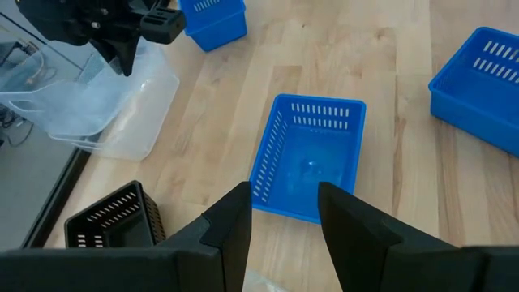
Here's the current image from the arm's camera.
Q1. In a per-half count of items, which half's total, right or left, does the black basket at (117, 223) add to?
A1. Left.

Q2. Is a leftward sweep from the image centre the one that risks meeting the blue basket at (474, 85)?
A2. No.

